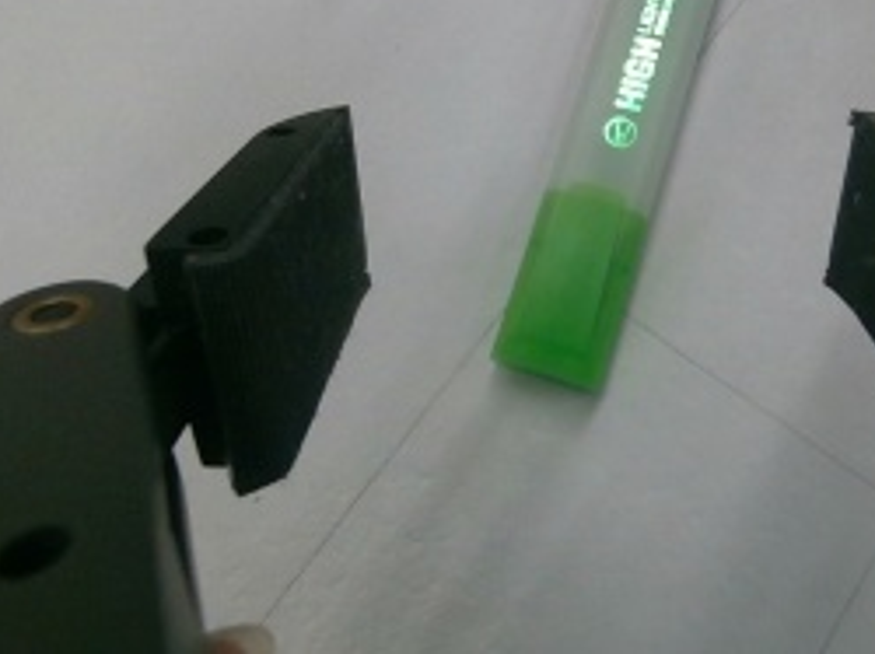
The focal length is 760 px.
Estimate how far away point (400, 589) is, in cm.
15.6
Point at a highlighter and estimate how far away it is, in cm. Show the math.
Location: (614, 166)
Edge pixels: (566, 131), (670, 163)
Apparent size = sqrt((670 - 566)**2 + (163 - 131)**2) = 109 px
Actual size ~ 2.5 cm
Depth = focal length * actual size / apparent size = 760 * 2.5 / 109 = 17.4 cm
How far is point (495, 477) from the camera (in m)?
0.16
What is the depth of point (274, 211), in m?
0.08
